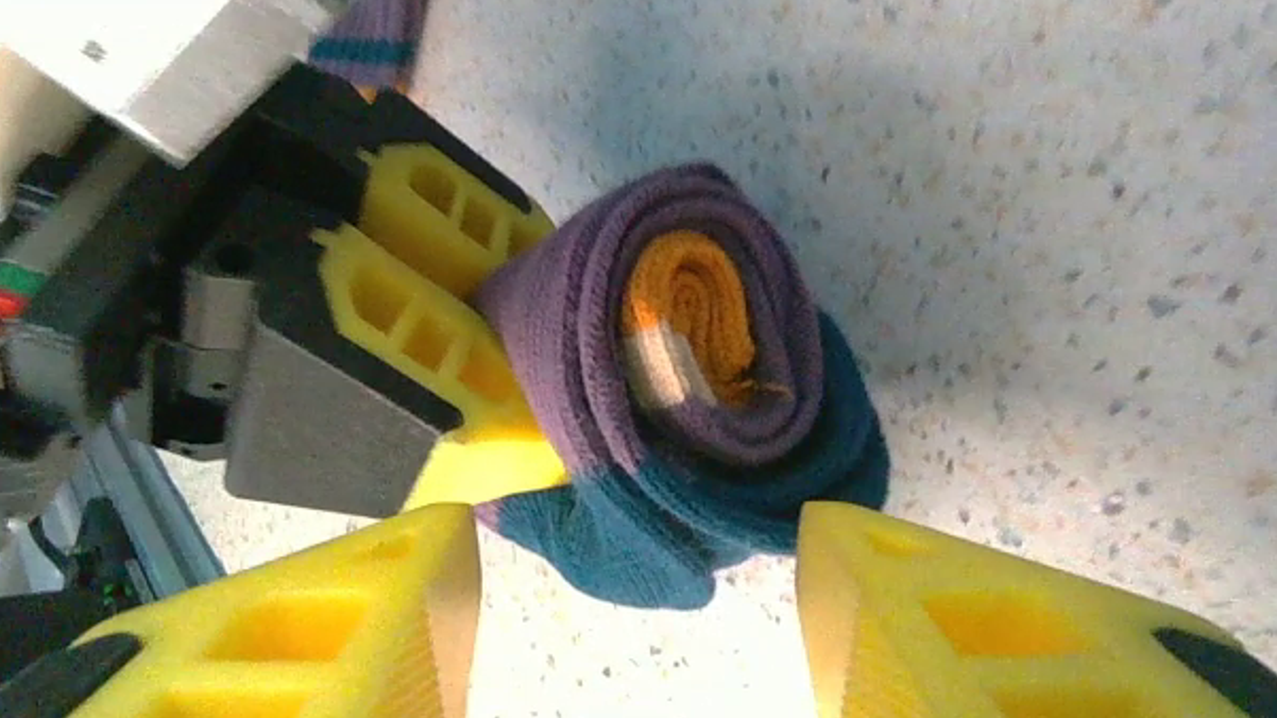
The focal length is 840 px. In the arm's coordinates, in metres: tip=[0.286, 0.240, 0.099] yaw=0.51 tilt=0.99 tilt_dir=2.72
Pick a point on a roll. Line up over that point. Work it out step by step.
Roll: pixel (687, 336)
Where the gripper would land: (958, 515)
Offset right in the picture ≈ -0.013 m
Offset up in the picture ≈ 0.029 m
Picture right, in the arm's axes = (cos(yaw), sin(yaw)) = (cos(0.51), sin(0.51)) = (0.873, 0.488)
Picture up, in the arm's axes = (-sin(yaw), cos(yaw)) = (-0.488, 0.873)
Move = offset right × picture right + offset up × picture up = -0.013 × (0.873, 0.488) + 0.029 × (-0.488, 0.873) = (-0.026, 0.019) m
New position = tip + move = (0.286, 0.240) + (-0.026, 0.019) = (0.260, 0.259) m
Distance to move = √((-0.026)² + 0.019²) = 0.032 m
Lined up before moving (within 0.02 m)? 0.032 ≥ 0.02, so no
